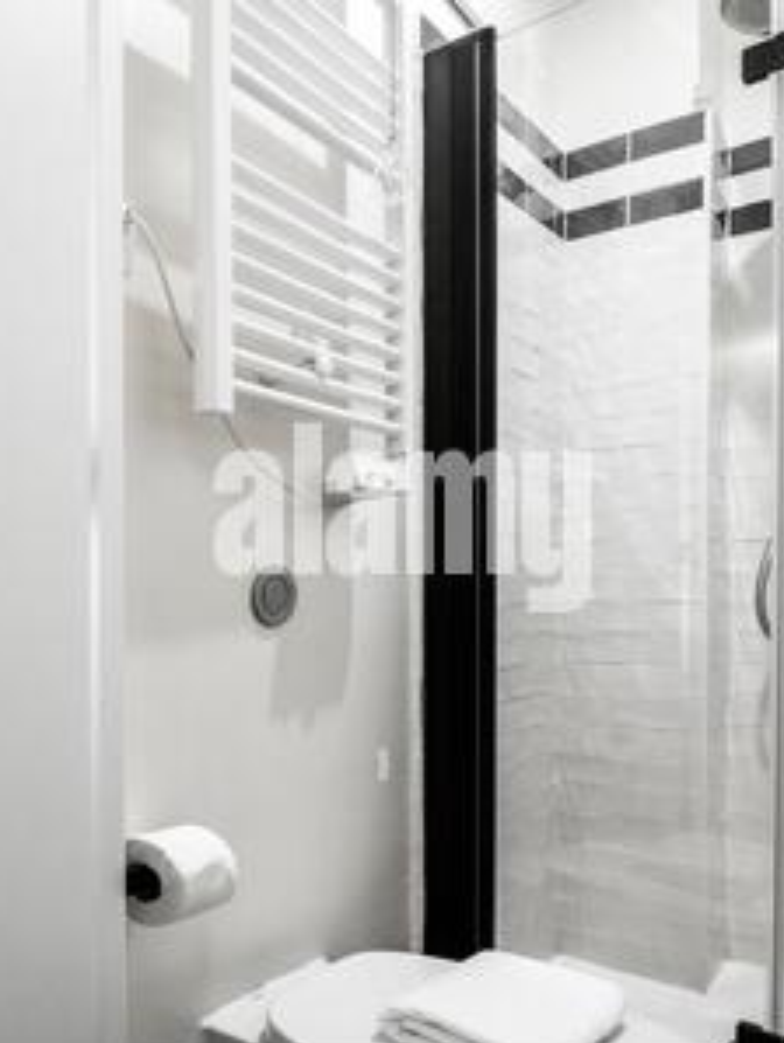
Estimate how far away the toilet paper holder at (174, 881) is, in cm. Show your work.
Opposite edges: (124, 875), (239, 875)
Real size ≈ 14.1 cm
Size in pixels = 239 − 124 = 115 px
Focal length ≈ 910 px
Depth = focal length × real size ÷ size in pixels = 910 × 14.1 ÷ 115 = 111.6 cm
